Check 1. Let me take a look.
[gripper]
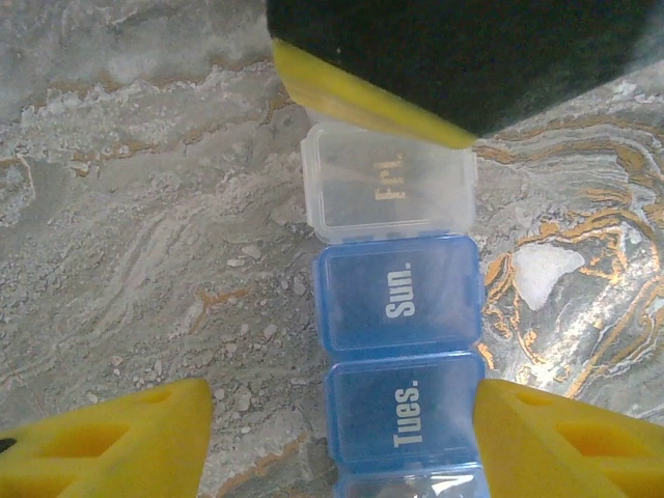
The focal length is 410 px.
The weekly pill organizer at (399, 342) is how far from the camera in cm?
9.9
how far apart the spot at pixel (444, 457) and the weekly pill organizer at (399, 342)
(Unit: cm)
2.9
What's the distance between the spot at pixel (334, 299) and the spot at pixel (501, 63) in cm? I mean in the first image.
6.2
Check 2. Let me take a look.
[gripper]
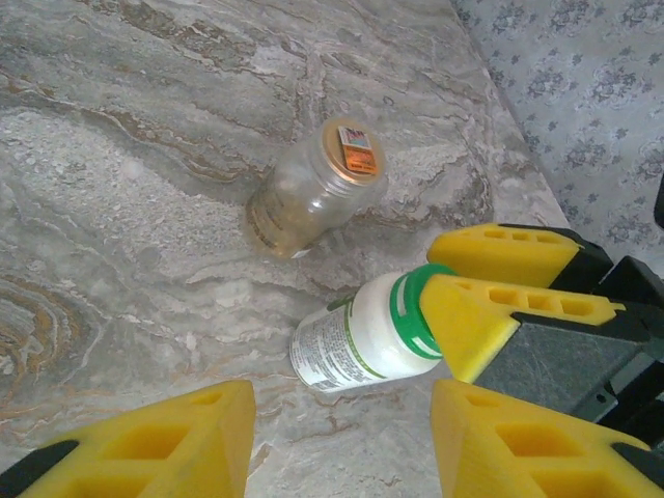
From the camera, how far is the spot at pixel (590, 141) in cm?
53.9
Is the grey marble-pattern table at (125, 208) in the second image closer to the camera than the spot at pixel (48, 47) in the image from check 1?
no
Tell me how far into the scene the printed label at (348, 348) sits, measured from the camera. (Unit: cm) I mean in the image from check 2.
19.1
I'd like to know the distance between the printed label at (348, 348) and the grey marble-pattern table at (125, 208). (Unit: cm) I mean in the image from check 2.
14.5
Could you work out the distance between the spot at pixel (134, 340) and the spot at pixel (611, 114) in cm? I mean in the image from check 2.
59.0
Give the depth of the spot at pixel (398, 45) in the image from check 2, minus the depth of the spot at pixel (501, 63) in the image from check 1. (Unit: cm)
40.5
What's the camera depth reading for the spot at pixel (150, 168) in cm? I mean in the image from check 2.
24.2
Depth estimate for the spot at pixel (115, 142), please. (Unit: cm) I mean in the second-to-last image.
11.7
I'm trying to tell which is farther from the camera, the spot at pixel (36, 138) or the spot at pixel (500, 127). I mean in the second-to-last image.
spot at pixel (36, 138)
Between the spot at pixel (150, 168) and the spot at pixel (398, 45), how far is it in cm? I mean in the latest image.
33.4
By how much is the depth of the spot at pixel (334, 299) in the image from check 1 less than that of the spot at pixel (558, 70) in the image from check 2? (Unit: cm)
45.5
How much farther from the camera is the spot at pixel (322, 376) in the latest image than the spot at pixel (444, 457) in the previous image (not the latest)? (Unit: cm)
12.0
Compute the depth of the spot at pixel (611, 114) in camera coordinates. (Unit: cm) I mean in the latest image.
51.4
